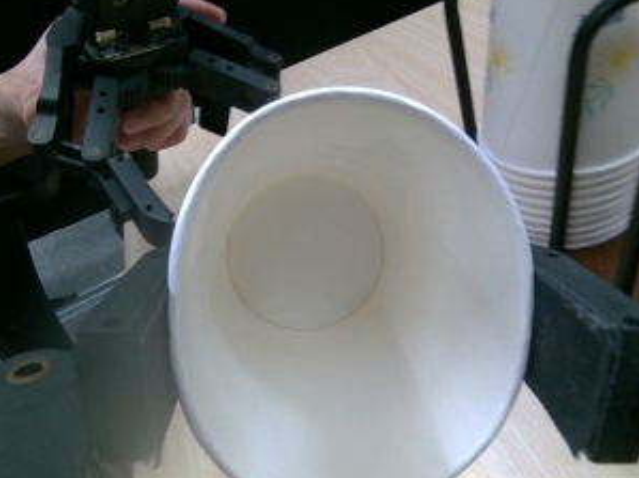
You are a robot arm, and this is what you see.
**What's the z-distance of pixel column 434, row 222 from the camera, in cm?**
Roughly 10.5 centimeters

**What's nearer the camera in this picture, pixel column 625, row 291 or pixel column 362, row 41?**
Pixel column 625, row 291

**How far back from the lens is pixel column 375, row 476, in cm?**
Roughly 8.1 centimeters

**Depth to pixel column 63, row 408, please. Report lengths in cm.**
Roughly 5.5 centimeters

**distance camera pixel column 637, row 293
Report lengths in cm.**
Roughly 19.3 centimeters

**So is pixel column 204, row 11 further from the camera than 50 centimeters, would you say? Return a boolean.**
False

